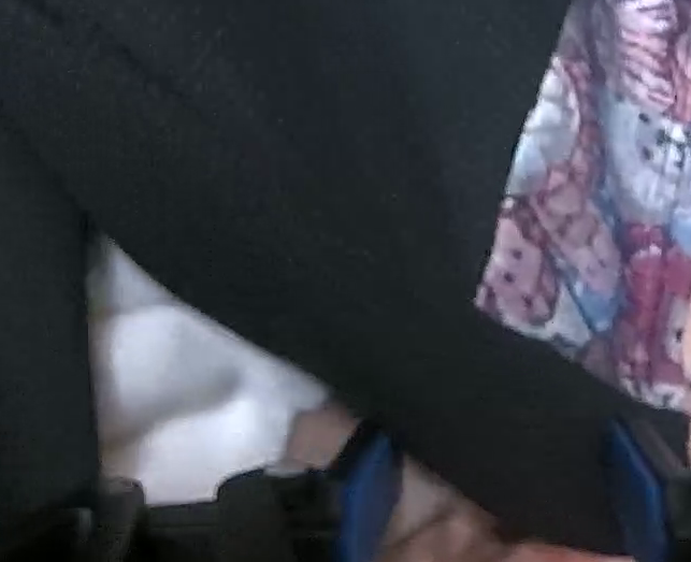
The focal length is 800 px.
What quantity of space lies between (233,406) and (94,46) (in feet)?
0.211

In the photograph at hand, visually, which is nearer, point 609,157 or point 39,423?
point 39,423

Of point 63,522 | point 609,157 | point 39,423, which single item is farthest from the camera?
point 609,157

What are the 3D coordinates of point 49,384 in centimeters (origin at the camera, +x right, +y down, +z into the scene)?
(-4.6, 1.6, 11.6)

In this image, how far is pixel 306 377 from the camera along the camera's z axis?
0.144 metres

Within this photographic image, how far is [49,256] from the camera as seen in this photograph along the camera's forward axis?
116 mm

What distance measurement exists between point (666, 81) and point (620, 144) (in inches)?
0.99

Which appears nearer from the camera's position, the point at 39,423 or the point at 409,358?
the point at 39,423

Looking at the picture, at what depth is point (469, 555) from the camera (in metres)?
0.168

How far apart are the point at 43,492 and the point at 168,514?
30 millimetres

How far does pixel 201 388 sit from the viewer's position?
133 mm

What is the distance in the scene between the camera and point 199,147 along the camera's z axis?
117 millimetres

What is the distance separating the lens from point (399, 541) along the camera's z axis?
0.161 metres

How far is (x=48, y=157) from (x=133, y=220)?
0.017 meters

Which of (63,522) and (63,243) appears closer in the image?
(63,522)

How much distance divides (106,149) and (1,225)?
0.020m

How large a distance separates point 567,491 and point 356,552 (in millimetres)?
66

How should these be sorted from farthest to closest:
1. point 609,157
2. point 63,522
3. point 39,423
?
point 609,157 → point 39,423 → point 63,522

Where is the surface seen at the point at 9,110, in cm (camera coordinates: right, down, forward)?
(-5.1, -2.4, 10.8)

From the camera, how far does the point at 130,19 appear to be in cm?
10.8

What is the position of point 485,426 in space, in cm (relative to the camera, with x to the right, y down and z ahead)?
(2.5, 2.7, 14.3)

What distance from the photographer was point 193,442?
13.2 centimetres

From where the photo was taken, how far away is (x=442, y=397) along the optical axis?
141 millimetres
